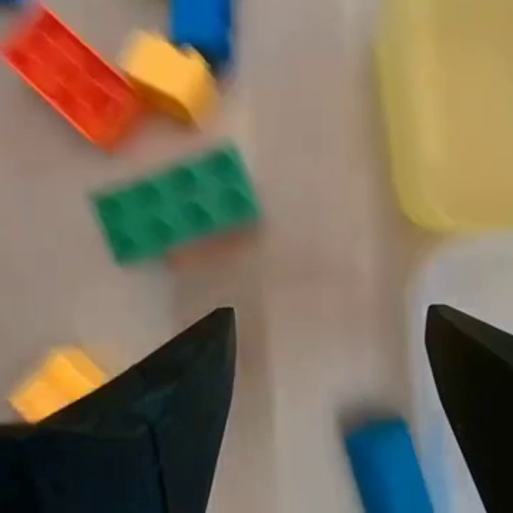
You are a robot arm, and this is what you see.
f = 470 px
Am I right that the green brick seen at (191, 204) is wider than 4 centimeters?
no
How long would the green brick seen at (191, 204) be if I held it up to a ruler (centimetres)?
6.3 centimeters
